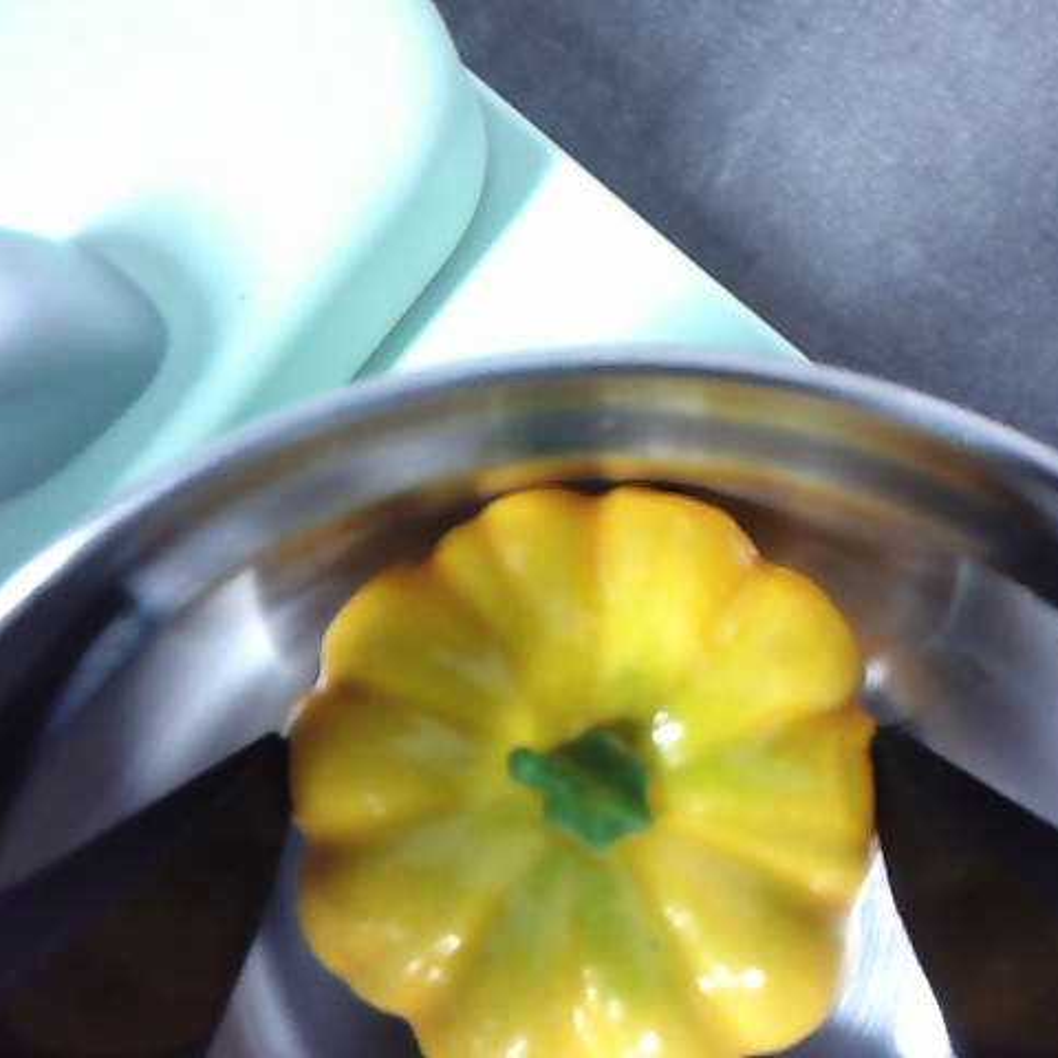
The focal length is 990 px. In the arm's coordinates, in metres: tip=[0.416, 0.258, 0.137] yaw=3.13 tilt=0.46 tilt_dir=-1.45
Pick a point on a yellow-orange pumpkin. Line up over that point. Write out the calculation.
Yellow-orange pumpkin: at (585, 772)
Going straight down, the gripper lands at: (587, 764)
Gap right in the image ≈ 0.001 m
Gap up in the image ≈ 0.002 m
Image right, in the arm's axes = (cos(yaw), sin(yaw)) = (cos(3.13), sin(3.13)) = (-1.000, 0.012)
Image up, in the arm's axes = (-sin(yaw), cos(yaw)) = (-0.012, -1.000)
Move = gap right * image right + gap up * image up = 0.001 * (-1.000, 0.012) + 0.002 * (-0.012, -1.000) = (-0.001, -0.002) m
New position = tip + move = (0.416, 0.258) + (-0.001, -0.002) = (0.415, 0.256) m
Length of the move = sqrt((-0.001)^2 + (-0.002)^2) = 0.002 m
Lined up before moving (within 0.02 m)? 0.002 < 0.02, so yes
